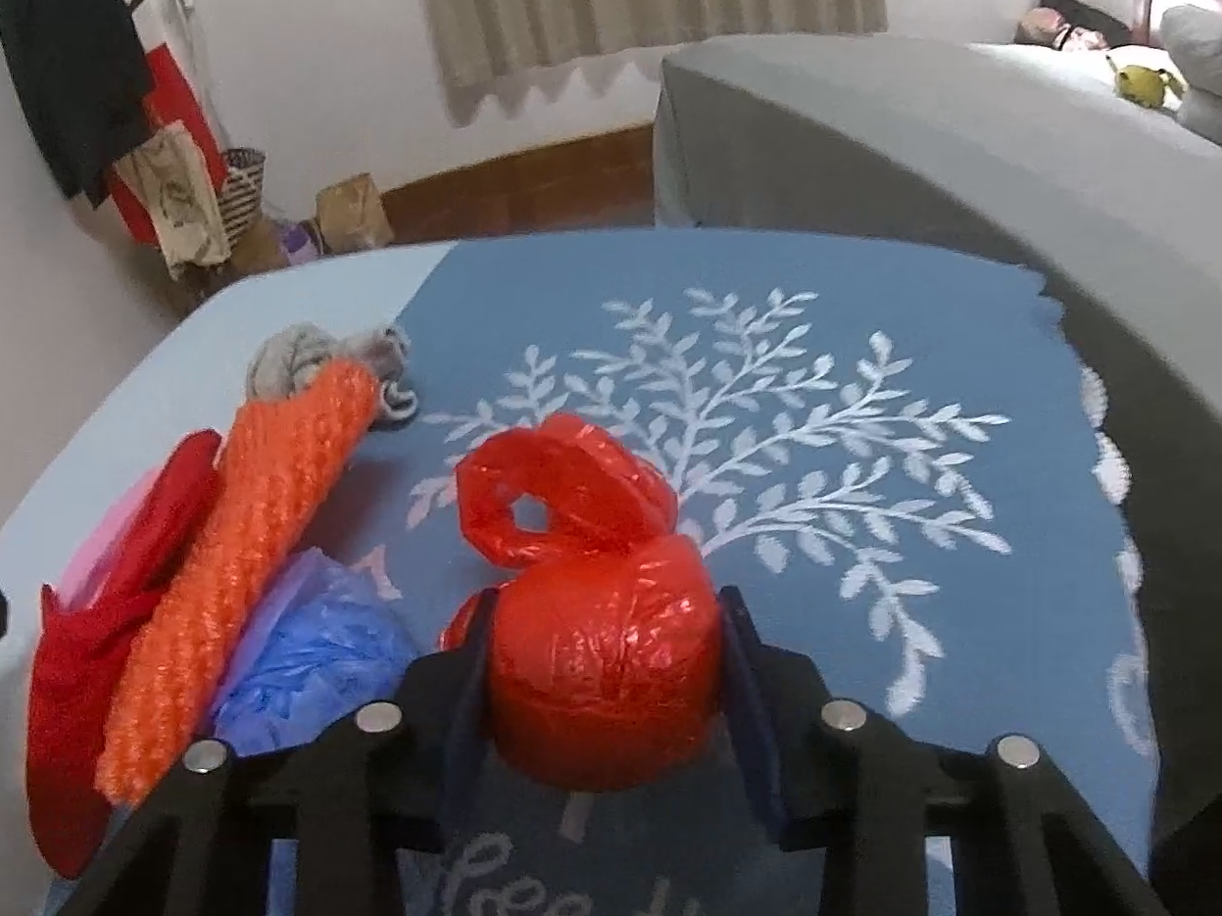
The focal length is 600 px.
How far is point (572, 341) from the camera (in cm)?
25.5
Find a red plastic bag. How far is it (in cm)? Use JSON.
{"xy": [606, 653], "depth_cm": 9.6}
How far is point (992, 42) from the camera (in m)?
1.74
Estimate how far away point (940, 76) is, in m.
0.81
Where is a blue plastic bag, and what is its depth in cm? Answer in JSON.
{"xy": [322, 649], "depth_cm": 12.6}
